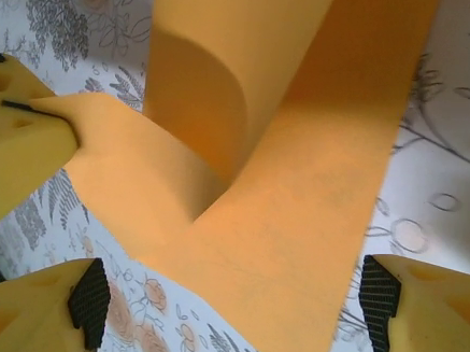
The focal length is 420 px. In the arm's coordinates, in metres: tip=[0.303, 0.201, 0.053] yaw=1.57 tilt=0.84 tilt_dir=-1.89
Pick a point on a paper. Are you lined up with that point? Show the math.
Paper: at (313, 181)
Where the gripper would land if lowered vertically: (337, 217)
Gap right in the image: about -0.009 m
Gap up in the image: about 0.009 m
Image right, in the arm's axes = (cos(yaw), sin(yaw)) = (cos(1.57), sin(1.57)) = (0.001, 1.000)
Image up, in the arm's axes = (-sin(yaw), cos(yaw)) = (-1.000, 0.001)
Move = gap right * image right + gap up * image up = -0.009 * (0.001, 1.000) + 0.009 * (-1.000, 0.001) = (-0.009, -0.009) m
Target = tip + move = (0.303, 0.201) + (-0.009, -0.009) = (0.294, 0.192) m
Length of the move = sqrt((-0.009)^2 + (-0.009)^2) = 0.013 m
Lined up (within 0.02 m)? 0.013 < 0.02, so yes
